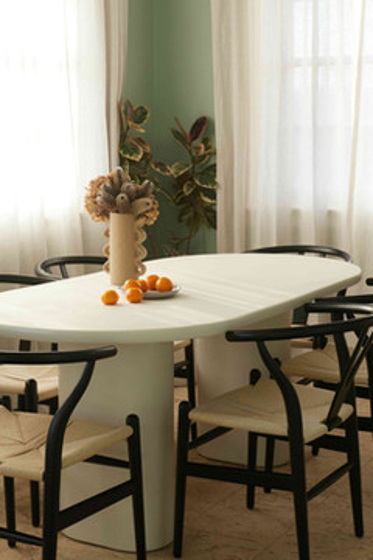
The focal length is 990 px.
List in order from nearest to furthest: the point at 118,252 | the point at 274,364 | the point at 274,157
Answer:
the point at 274,364
the point at 118,252
the point at 274,157

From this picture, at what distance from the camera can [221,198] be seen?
565cm

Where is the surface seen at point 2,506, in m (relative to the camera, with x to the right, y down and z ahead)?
(-0.68, 0.84, 3.71)

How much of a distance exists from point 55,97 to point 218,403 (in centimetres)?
219

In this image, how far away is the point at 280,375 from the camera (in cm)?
296

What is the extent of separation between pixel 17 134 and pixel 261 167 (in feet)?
4.83

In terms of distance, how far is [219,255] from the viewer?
173 inches

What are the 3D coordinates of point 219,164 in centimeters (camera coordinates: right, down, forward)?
(19, -66, 563)

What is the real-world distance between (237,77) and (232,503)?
2.63 meters

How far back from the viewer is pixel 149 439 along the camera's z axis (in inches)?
129

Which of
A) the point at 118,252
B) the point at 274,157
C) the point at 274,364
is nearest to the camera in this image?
the point at 274,364

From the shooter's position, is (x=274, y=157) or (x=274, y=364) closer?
(x=274, y=364)

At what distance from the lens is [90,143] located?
5167 millimetres

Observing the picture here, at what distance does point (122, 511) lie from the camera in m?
3.31

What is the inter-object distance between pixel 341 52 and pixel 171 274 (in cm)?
192

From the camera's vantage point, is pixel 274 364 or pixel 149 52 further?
pixel 149 52

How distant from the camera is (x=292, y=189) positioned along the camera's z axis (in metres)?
5.42

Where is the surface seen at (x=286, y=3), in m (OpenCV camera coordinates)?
(0.54, -1.49, 5.28)

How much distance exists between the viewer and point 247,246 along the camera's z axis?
5.62 metres

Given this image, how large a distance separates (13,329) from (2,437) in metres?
0.34

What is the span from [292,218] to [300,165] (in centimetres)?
30

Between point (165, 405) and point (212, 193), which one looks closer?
point (165, 405)

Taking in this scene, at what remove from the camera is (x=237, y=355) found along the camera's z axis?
13.0 ft
